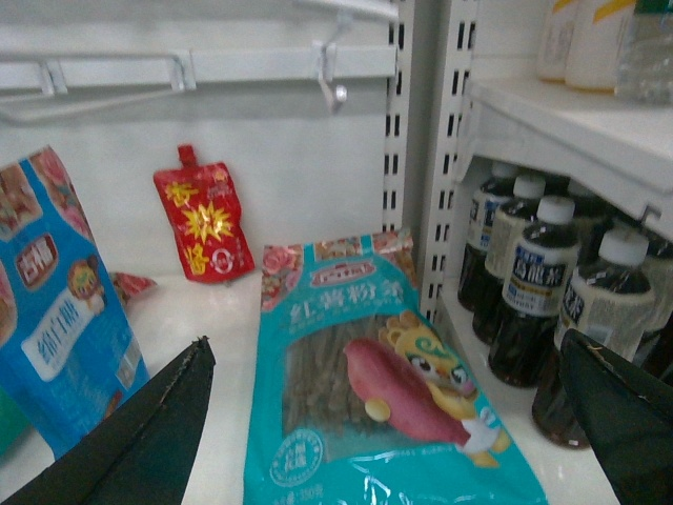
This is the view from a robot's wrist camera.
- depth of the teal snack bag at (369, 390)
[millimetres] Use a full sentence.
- From the lens, the teal snack bag at (369, 390) is about 337 millimetres away.
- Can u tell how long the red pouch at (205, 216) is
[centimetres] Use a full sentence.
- In the real world, the longest dimension of the red pouch at (205, 216) is about 17.5 centimetres.
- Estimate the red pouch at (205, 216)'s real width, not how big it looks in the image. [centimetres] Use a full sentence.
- The red pouch at (205, 216) has a width of 9.1 centimetres.
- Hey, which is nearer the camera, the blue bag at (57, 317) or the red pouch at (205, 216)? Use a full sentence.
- Between the blue bag at (57, 317) and the red pouch at (205, 216), the one more in the foreground is the blue bag.
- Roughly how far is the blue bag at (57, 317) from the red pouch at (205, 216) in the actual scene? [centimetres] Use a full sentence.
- The actual distance between the blue bag at (57, 317) and the red pouch at (205, 216) is close to 26.2 centimetres.
